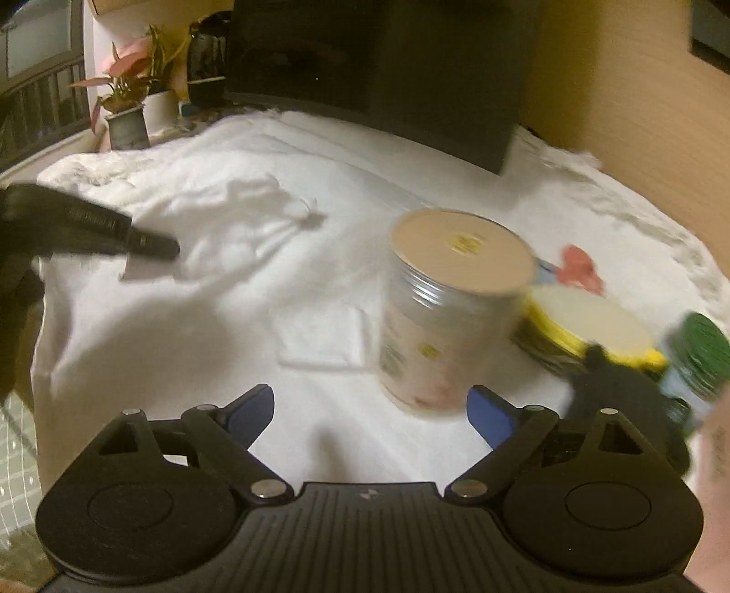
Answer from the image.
The spot at <186, 368> closer than the spot at <497, 285>? Yes or no?
No.
If I'm looking through this camera, how far away is the spot at <428, 447>?
Approx. 19.6 centimetres.
Guess how far the spot at <156, 351> is from the lens.
Approx. 21.9 centimetres.
